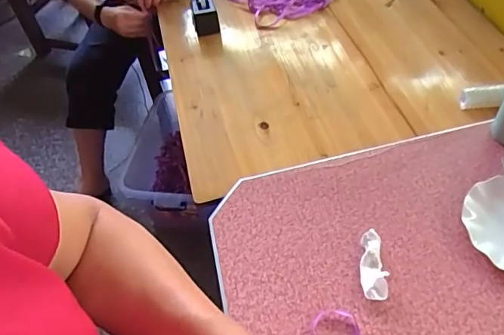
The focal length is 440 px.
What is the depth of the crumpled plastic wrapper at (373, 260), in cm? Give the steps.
Edges: (374, 229), (374, 301)
Real size ~ 11.3 cm
Size in the image = 301 - 229 = 72 px
Distance from the camera = focal length * real size / size in the image = 440 * 11.3 / 72 = 69.1 cm
